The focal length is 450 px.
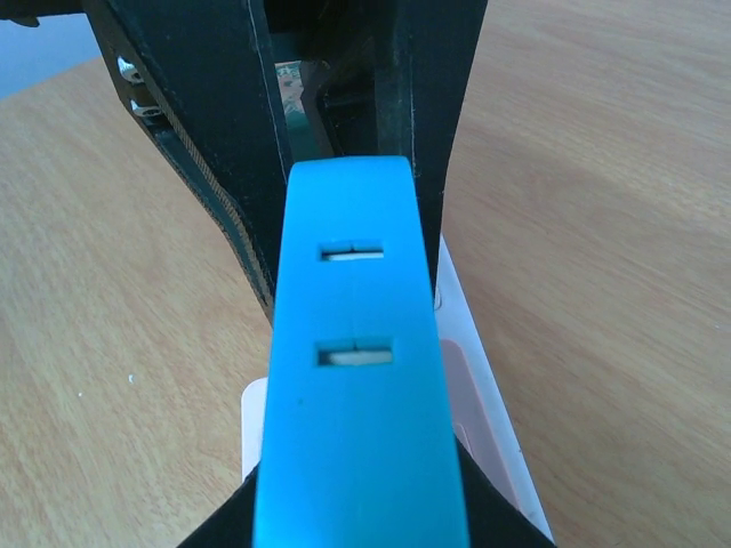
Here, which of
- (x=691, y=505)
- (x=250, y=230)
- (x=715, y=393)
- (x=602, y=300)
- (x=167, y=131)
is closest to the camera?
(x=250, y=230)

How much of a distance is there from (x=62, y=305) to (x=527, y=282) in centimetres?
25.9

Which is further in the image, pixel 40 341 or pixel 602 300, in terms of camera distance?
pixel 40 341

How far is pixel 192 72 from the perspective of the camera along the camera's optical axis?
0.060 m

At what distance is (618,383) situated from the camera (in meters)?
0.193

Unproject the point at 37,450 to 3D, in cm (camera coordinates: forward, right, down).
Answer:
(20.5, -15.0, 8.3)

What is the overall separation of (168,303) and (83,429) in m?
0.073

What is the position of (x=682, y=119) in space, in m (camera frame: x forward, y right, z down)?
(0.295, 0.213, -0.101)

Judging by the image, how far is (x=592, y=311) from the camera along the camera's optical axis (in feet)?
0.709

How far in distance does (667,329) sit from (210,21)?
227 millimetres

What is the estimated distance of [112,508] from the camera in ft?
0.608

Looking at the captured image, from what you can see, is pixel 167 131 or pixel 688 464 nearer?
pixel 167 131

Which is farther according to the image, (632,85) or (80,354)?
(632,85)

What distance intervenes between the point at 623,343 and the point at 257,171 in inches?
7.78

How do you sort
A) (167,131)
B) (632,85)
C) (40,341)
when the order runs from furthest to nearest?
(632,85) > (40,341) > (167,131)

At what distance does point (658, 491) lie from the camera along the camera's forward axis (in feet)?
0.548

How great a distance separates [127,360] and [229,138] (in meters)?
0.203

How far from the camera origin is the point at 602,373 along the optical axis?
197 mm

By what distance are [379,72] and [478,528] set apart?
0.072 meters

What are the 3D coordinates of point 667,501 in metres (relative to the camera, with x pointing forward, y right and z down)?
(0.165, 0.113, 0.086)

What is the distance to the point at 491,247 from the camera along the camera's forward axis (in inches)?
9.72

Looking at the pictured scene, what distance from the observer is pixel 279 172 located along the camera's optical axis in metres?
0.071

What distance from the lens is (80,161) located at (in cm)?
34.4
